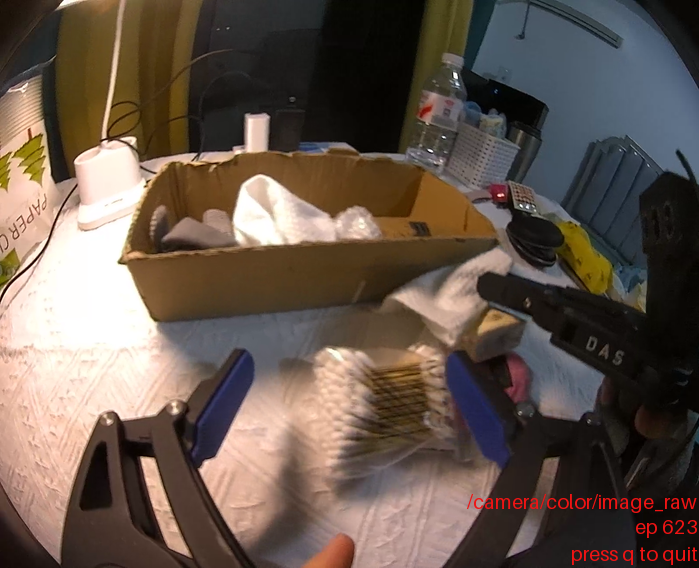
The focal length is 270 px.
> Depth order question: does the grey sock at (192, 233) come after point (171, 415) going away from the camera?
Yes.
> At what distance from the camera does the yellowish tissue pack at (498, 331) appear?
Approximately 13.8 cm.
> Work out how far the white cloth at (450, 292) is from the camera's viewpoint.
Approximately 17.0 cm.
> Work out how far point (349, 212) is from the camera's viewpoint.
Approximately 20.7 cm.
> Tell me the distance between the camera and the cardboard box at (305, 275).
Approximately 15.2 cm.
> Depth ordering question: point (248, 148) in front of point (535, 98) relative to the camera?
Yes.
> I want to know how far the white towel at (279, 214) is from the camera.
Approximately 17.6 cm.
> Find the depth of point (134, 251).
Approximately 11.6 cm.
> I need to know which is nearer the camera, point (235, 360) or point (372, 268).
Point (235, 360).
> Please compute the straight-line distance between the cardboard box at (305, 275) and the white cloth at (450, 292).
Approximately 9.5 cm.
